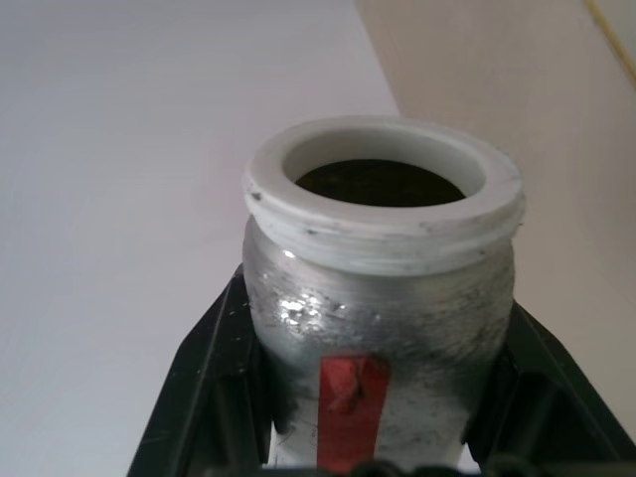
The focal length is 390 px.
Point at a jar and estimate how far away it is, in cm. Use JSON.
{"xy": [402, 288], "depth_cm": 5.3}
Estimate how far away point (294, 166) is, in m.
0.064
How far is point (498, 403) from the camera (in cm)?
6.4
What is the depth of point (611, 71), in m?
0.184
